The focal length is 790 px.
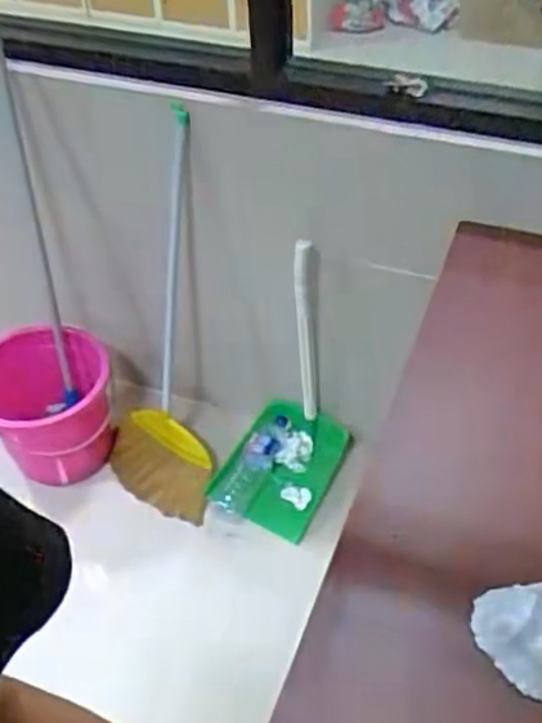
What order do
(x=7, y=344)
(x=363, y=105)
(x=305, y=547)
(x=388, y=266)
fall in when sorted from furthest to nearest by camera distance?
(x=7, y=344)
(x=305, y=547)
(x=388, y=266)
(x=363, y=105)

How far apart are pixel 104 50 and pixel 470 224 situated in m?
0.797

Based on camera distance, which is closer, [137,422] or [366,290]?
[366,290]

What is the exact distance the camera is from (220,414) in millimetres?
2023

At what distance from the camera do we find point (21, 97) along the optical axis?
5.285 ft

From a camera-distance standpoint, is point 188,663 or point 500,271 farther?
point 188,663

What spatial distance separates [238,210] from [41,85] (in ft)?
1.479

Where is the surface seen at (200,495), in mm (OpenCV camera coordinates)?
(-169, 320, 1868)

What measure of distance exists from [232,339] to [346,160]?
1.977 ft

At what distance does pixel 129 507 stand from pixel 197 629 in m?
0.344

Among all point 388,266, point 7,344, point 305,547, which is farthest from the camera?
point 7,344

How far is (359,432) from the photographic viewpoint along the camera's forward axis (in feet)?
6.197

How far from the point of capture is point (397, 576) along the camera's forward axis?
95.4 cm

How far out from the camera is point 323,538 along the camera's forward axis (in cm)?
180.2

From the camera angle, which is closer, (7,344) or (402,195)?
(402,195)

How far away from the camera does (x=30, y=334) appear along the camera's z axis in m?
2.014

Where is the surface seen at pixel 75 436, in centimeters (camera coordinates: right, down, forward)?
(-48.7, 18.7, 196.4)

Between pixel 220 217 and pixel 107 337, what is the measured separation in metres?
0.610

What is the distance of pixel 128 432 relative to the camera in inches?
74.71

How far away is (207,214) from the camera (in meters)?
1.555

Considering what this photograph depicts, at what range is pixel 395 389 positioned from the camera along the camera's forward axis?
176.9 cm

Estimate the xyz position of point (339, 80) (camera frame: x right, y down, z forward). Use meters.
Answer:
(0.112, -0.459, 1.313)

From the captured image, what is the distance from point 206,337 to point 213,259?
26.2 cm
